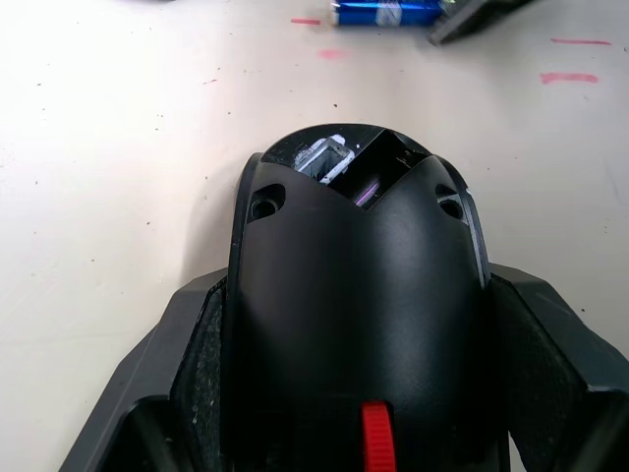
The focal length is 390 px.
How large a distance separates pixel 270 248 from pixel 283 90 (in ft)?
0.264

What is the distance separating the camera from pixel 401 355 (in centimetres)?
7.5

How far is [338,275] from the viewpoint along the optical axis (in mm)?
79

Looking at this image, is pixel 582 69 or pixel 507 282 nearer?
pixel 507 282

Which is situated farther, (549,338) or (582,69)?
(582,69)

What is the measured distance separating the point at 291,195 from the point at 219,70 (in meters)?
0.082

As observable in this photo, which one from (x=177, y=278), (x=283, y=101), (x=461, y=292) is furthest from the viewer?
(x=283, y=101)

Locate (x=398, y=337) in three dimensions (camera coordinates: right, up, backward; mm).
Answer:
(16, -20, -76)

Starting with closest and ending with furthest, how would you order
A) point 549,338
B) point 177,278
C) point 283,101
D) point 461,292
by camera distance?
point 549,338 < point 461,292 < point 177,278 < point 283,101

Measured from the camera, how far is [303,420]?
69mm

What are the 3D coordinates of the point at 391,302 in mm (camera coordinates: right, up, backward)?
(15, -14, -79)

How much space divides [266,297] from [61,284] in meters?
0.067

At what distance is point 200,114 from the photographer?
133 millimetres

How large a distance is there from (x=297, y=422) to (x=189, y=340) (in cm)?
2.4

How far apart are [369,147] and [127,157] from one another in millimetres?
78

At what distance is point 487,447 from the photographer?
0.073 meters

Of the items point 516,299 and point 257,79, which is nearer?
point 516,299

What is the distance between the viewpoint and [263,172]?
9.3 centimetres

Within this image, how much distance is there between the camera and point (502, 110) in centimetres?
13.9

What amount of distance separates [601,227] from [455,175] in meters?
0.061

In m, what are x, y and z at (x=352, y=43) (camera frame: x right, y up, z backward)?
(0.014, 0.075, -0.150)

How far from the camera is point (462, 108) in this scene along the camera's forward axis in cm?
13.9

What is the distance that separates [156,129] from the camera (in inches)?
5.09
